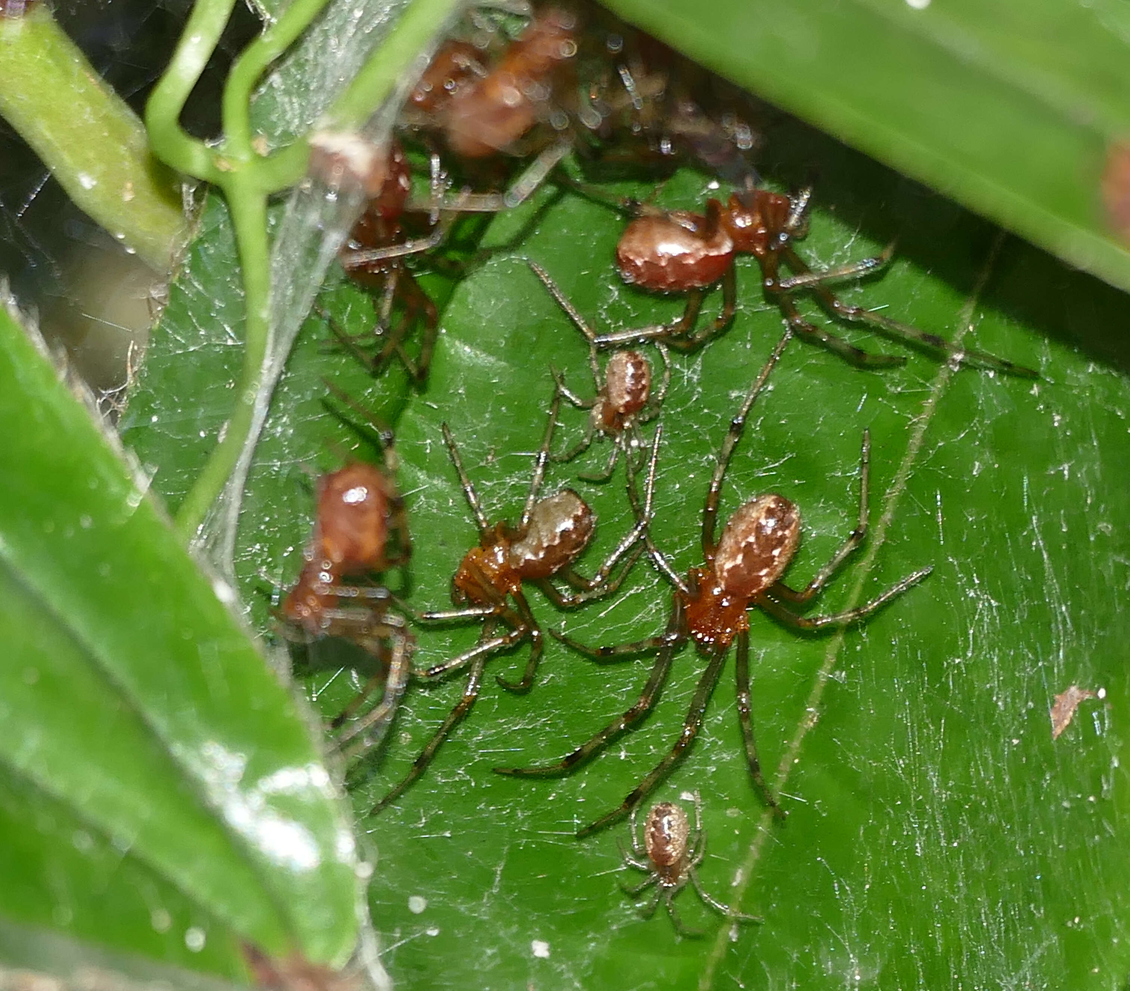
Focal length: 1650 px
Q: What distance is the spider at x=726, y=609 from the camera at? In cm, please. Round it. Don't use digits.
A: five centimetres
